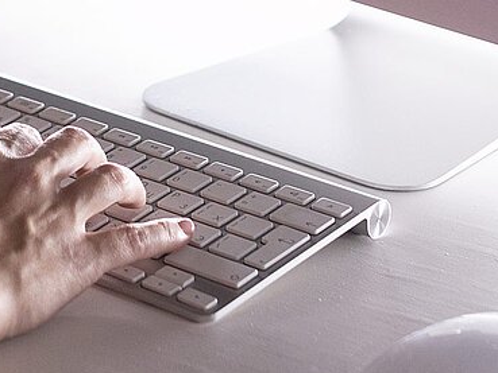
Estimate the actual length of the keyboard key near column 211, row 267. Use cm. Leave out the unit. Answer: 4.0
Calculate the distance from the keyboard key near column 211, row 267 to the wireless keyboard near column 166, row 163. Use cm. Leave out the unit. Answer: 9.2
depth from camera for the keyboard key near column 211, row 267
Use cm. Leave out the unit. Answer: 91.2
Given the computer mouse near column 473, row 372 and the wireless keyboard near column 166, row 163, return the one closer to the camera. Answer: computer mouse
